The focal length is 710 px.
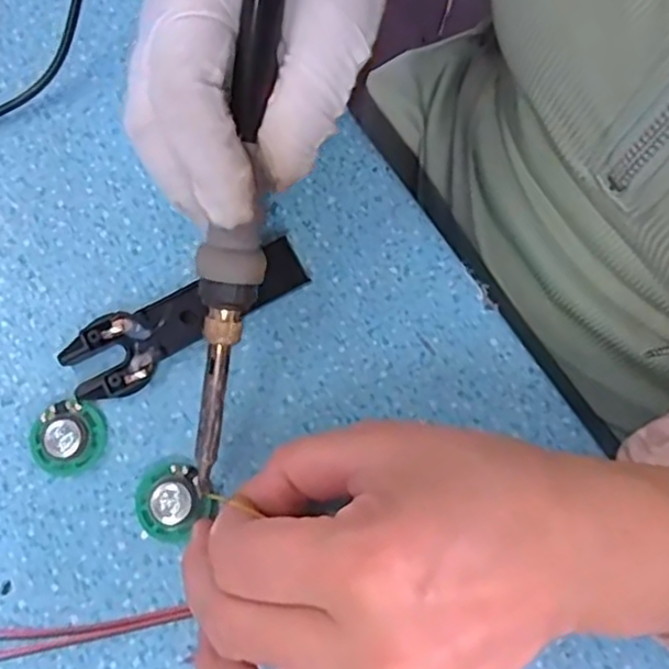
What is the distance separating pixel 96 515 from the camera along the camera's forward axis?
0.827 feet

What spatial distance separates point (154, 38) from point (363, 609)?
0.17 m

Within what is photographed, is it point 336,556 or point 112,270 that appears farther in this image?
point 112,270

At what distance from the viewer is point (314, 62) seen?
21.3 centimetres

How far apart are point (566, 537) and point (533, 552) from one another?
1.1 cm

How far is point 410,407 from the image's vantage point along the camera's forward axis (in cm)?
26.7

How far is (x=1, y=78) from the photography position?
0.888 feet

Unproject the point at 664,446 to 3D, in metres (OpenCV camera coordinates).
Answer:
(0.107, 0.035, 0.247)

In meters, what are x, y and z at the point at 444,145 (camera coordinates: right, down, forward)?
(0.056, -0.098, 0.363)

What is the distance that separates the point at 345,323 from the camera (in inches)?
10.62

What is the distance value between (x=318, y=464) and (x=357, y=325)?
6.0 centimetres

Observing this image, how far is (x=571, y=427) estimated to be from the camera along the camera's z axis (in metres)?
0.27

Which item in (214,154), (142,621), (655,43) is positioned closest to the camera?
(655,43)

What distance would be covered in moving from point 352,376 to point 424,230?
2.49 inches

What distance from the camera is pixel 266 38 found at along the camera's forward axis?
216mm

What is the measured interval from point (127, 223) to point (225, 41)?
0.293ft

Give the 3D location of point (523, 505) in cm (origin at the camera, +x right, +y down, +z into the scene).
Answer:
(5.2, 4.6, 20.8)

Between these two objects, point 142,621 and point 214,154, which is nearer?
point 214,154

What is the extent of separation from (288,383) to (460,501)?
3.33 inches

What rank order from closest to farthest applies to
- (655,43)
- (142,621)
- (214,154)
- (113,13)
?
(655,43)
(214,154)
(142,621)
(113,13)

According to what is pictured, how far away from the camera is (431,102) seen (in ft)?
1.22

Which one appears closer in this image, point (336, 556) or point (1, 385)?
point (336, 556)

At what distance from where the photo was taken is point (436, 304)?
27.3cm
